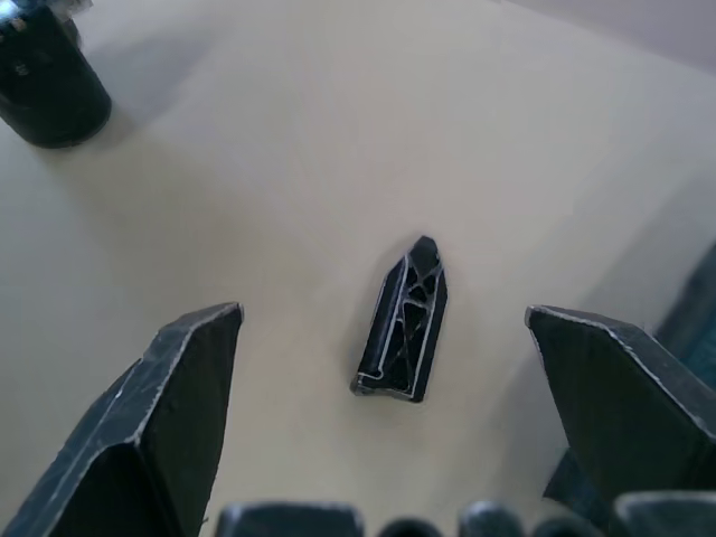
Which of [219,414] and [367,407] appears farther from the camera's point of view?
[367,407]

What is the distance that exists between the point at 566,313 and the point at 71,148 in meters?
0.227

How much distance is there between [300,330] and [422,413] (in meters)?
0.057

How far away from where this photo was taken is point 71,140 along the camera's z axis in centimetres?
21.3

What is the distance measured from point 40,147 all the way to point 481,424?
9.31 inches

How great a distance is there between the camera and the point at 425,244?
18.4 centimetres

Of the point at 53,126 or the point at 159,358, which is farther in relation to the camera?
the point at 53,126

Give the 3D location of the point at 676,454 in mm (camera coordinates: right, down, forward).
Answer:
(44, 26, 61)

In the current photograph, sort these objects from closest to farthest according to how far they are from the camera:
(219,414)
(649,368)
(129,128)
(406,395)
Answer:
1. (649,368)
2. (219,414)
3. (406,395)
4. (129,128)

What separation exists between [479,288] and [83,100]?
8.10 inches

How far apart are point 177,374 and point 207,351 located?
0.043ft

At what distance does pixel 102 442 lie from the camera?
0.185 feet

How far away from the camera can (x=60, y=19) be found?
19.7cm

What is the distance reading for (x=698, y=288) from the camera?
0.580ft

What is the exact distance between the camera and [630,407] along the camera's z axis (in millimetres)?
69

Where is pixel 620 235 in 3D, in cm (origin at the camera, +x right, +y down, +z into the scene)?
(11.7, -1.5, 19.8)

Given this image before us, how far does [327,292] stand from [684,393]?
0.136 metres

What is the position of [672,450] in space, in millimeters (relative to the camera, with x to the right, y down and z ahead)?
(44, 25, 62)

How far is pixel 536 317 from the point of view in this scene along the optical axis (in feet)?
0.333

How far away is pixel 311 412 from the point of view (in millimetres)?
165

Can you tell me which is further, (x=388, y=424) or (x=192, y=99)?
(x=192, y=99)

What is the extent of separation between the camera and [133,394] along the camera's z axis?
0.063 metres

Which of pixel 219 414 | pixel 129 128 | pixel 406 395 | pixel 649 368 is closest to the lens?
pixel 649 368
